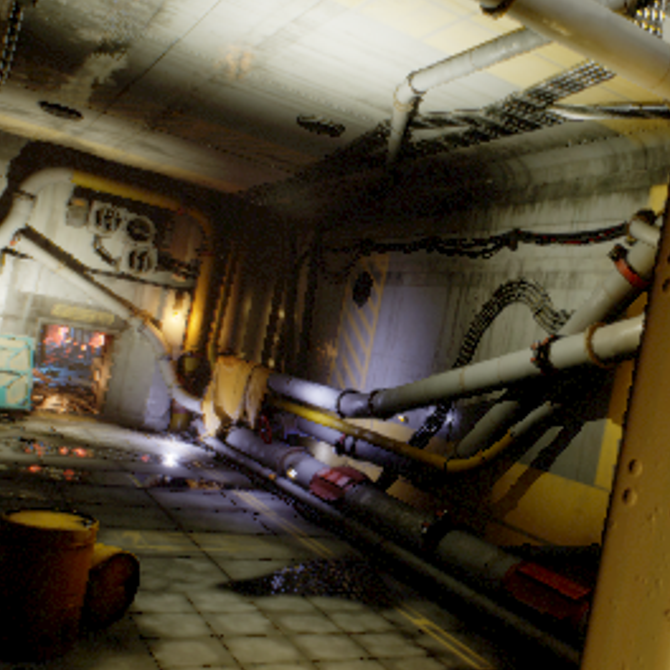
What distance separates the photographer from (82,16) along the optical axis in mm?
12612

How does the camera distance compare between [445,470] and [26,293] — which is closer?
[445,470]

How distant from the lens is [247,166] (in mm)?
20476

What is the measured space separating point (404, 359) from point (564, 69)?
8379 millimetres

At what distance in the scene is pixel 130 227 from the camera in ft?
79.1

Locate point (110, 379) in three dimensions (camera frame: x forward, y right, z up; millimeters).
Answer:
(24845, -6113, -1341)

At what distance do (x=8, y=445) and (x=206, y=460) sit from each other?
428cm

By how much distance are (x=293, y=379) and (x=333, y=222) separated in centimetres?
421

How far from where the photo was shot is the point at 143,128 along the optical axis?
1899cm

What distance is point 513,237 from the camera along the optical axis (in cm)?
1417

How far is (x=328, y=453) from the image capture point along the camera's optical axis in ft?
64.8

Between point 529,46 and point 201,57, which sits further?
point 201,57

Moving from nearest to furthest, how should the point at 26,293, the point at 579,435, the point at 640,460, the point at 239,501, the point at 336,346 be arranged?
the point at 640,460 → the point at 579,435 → the point at 239,501 → the point at 336,346 → the point at 26,293

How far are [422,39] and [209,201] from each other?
1591 cm

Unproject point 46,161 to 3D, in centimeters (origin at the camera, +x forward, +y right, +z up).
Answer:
(2370, -730, 452)

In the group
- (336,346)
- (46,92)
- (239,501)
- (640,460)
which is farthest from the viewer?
(336,346)

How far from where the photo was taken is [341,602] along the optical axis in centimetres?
1060

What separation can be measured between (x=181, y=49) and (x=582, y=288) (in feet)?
23.0

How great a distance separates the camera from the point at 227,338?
2486cm

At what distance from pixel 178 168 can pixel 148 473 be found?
8929mm

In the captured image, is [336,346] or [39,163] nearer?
[336,346]

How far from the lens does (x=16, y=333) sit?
23.5 metres

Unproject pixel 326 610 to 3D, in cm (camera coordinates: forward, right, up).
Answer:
(1020, -5, -345)
